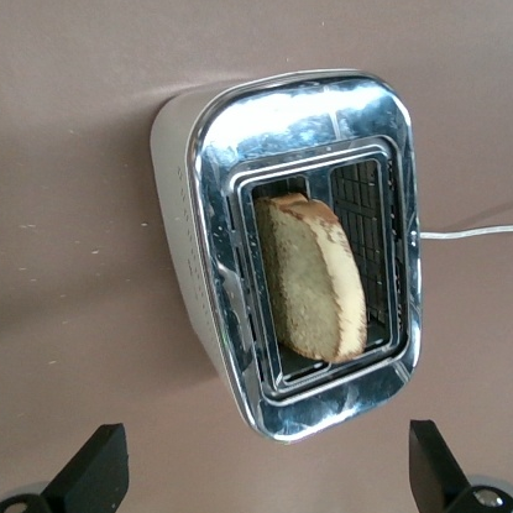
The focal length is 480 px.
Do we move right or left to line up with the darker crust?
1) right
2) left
1
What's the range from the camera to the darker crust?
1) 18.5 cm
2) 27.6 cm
2
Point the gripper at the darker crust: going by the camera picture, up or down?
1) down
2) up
2
